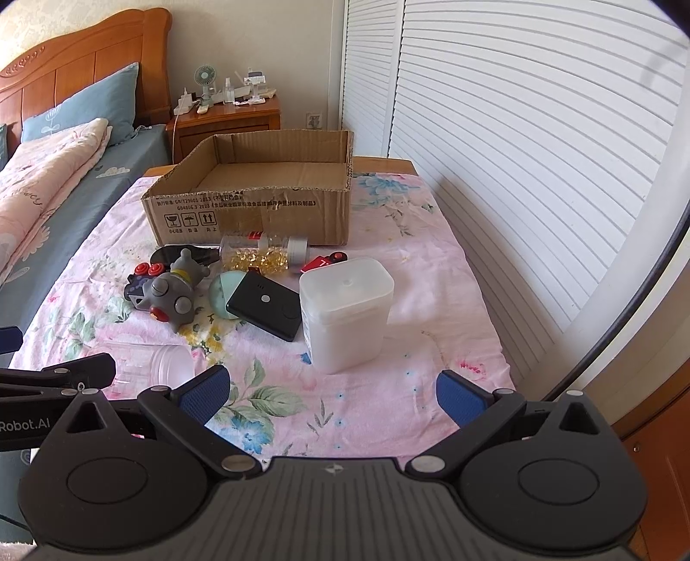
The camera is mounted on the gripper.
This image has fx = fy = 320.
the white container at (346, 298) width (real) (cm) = 6.6
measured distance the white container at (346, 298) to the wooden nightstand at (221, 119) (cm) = 119.7
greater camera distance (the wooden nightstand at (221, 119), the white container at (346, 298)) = wooden nightstand
